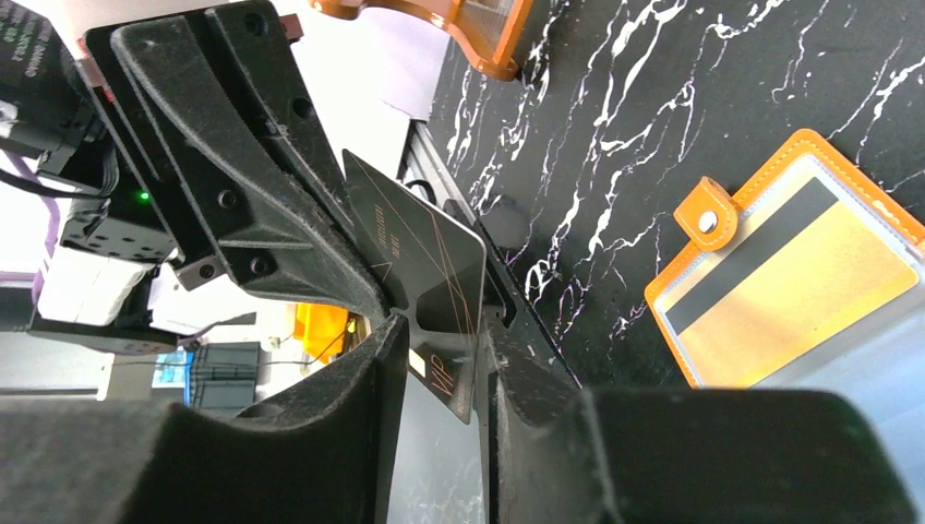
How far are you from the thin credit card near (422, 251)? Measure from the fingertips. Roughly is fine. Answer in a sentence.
It measures 34 mm.
